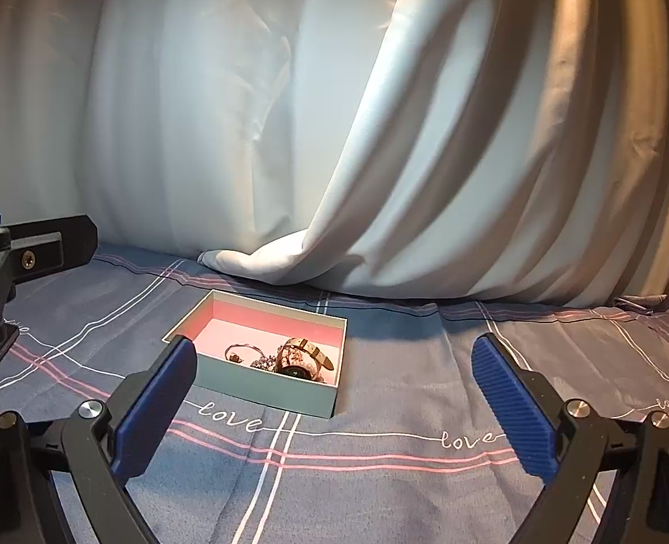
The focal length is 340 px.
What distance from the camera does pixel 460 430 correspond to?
33.8cm

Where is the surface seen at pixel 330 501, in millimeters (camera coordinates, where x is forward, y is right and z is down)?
(244, -3, 195)

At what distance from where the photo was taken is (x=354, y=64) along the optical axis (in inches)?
16.58

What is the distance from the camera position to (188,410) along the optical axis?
1.033 feet

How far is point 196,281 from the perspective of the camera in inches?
24.48

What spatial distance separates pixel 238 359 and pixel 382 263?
10.08 inches

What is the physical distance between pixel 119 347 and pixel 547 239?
71.4cm

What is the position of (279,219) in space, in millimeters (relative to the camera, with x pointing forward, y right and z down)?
(643, -105, -98)

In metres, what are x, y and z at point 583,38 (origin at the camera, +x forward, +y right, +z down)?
(0.347, 0.409, -0.359)

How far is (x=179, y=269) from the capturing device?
0.639m

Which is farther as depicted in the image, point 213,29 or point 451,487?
point 213,29

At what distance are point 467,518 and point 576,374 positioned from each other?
32.3 centimetres

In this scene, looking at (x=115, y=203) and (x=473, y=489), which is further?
(x=115, y=203)

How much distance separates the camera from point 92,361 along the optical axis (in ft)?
1.128

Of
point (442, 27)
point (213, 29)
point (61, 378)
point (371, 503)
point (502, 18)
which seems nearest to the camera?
point (371, 503)

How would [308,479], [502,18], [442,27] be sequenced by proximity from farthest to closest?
[502,18] → [442,27] → [308,479]

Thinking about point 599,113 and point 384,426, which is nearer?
point 384,426

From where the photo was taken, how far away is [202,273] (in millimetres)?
647

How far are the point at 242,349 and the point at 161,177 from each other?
350 millimetres

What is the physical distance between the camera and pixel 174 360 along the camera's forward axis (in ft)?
0.317

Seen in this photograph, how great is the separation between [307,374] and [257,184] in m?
0.362

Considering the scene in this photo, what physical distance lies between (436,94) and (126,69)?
0.494 metres

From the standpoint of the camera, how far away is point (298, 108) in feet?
1.530
